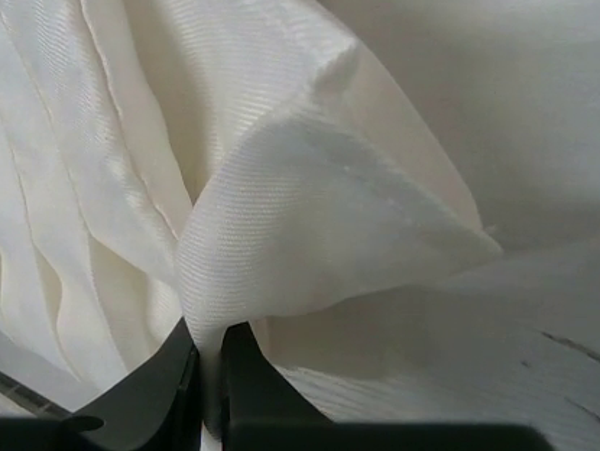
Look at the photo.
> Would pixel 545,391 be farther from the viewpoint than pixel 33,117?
No
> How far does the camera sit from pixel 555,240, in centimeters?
11.2
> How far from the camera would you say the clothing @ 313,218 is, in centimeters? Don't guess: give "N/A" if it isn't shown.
11.1
